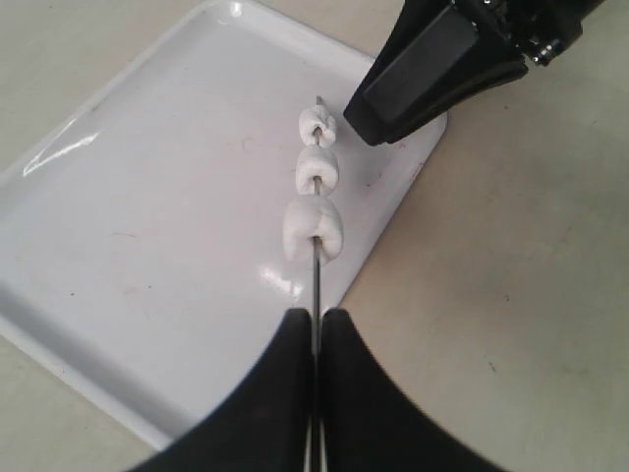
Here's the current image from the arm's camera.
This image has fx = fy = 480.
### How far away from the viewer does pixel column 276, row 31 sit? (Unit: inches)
13.7 inches.

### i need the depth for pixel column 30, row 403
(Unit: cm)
22.4 centimetres.

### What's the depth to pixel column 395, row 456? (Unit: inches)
2.4 inches.

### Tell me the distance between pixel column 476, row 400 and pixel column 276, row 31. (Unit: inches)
10.5 inches.

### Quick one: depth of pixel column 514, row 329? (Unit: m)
0.255 metres.

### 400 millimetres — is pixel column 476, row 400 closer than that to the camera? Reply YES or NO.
YES.

